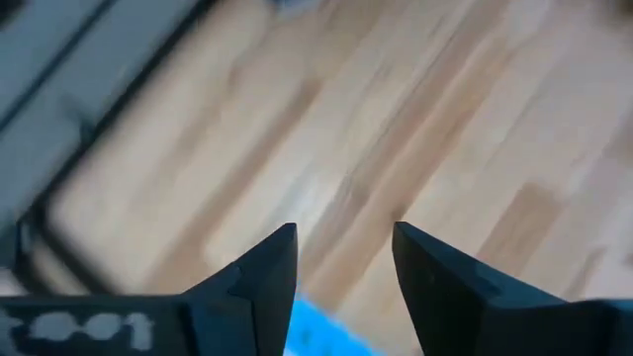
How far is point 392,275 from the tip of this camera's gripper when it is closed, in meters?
0.285

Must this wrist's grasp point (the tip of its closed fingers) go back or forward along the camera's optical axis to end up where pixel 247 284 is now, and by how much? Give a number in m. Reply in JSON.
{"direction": "back", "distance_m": 0.045}

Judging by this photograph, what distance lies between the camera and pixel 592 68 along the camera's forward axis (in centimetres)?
38.7

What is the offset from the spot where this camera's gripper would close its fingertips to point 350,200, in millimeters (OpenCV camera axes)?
(29, 4, 286)

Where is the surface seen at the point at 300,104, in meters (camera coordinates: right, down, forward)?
(-0.025, -0.104, 0.434)

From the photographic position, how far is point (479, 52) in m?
0.413

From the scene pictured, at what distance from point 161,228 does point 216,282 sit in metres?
0.407

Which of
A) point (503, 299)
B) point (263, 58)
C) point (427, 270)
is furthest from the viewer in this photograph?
point (263, 58)

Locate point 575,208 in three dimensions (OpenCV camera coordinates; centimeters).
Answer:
(28.8, 3.0, 35.6)

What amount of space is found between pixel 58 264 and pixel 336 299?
374mm

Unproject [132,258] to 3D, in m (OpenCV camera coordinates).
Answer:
(-0.247, 0.102, 0.421)

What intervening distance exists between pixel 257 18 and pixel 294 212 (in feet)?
0.975

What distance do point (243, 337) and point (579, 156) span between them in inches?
17.62

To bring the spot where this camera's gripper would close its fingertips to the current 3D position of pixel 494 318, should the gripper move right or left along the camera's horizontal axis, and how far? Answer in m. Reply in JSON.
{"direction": "right", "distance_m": 0.020}

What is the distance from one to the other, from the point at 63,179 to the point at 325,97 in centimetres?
39.0

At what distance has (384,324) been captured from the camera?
35.9 cm

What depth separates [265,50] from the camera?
46.0 cm

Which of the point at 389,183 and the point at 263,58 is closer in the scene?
the point at 389,183

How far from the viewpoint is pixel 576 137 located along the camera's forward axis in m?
0.372

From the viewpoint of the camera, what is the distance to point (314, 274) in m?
0.383

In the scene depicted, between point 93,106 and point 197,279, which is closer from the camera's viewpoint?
point 197,279

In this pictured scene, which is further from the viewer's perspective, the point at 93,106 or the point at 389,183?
the point at 93,106

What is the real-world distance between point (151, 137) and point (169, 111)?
0.151 feet

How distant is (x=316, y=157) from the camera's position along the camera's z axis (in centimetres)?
41.4

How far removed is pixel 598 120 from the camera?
373 mm

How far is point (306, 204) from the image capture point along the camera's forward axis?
403 mm

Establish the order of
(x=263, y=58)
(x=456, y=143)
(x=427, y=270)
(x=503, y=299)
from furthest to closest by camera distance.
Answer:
(x=263, y=58), (x=456, y=143), (x=427, y=270), (x=503, y=299)
